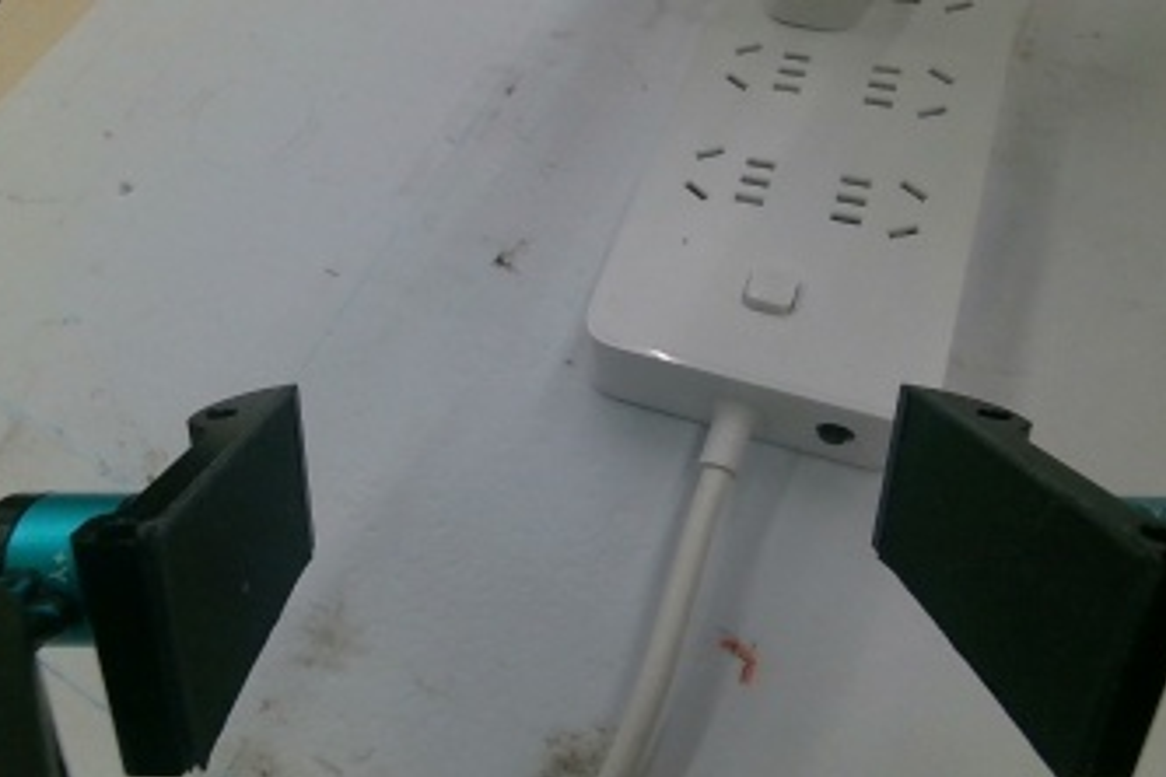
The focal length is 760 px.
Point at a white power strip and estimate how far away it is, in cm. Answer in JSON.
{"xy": [779, 288], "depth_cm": 18.7}
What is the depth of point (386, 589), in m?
0.20
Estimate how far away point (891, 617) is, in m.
0.18
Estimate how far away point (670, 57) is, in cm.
27.4
